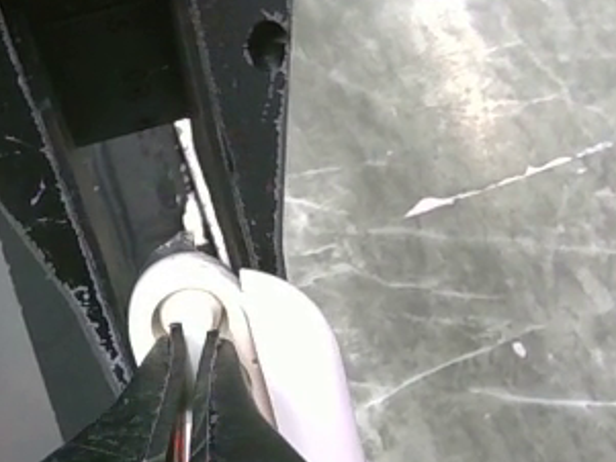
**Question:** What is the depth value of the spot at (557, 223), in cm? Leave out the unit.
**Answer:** 42.8

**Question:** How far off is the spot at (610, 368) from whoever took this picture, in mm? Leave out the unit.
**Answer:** 421

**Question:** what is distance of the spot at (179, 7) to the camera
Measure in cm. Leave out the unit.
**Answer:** 14.1

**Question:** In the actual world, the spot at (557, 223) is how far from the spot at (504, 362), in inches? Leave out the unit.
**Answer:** 3.0

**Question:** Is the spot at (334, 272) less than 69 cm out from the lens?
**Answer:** yes

